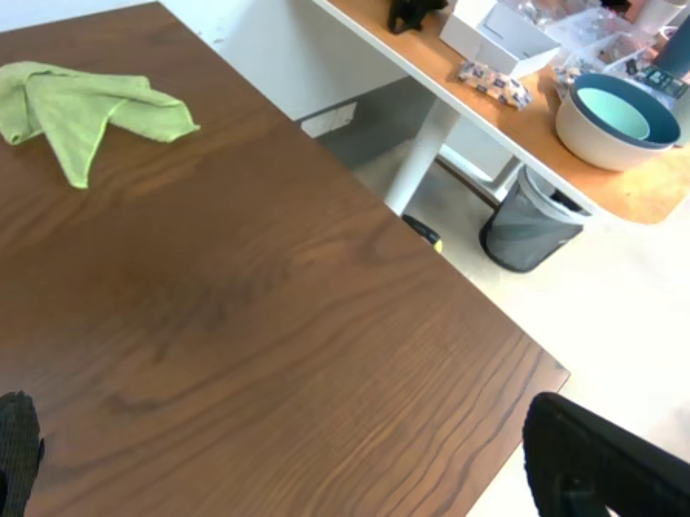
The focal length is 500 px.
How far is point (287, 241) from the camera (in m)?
0.571
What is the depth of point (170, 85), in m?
0.690
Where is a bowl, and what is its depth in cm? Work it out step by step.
Location: (619, 116)
Endpoints: (579, 89), (648, 133)
Size in pixels = √((648 - 579)² + (133 - 89)²) = 82 px
Physical size ≈ 12.6 cm
Depth = focal length × physical size / size in pixels = 500 × 12.6 / 82 = 76.8 cm
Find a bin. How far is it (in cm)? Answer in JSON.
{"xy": [531, 219], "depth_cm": 166.0}
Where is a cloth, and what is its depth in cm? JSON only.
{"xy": [77, 105], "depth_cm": 57.8}
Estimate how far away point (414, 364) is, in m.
0.510
